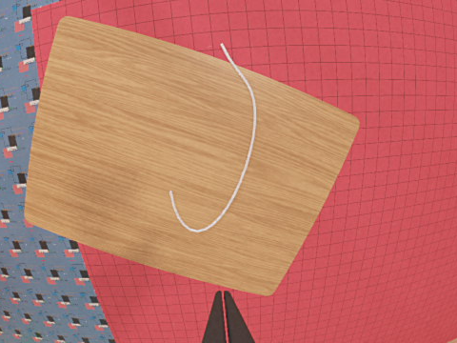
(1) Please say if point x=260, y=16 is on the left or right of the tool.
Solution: right
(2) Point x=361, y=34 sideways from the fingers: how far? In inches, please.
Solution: right 8.3
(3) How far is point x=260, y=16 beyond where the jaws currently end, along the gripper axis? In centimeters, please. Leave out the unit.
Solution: 27.9
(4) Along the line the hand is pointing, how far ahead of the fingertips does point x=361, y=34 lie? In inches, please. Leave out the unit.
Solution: 10.9
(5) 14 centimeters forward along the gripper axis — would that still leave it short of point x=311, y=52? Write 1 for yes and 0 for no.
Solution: 1
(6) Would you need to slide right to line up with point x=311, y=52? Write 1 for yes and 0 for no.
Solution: 1
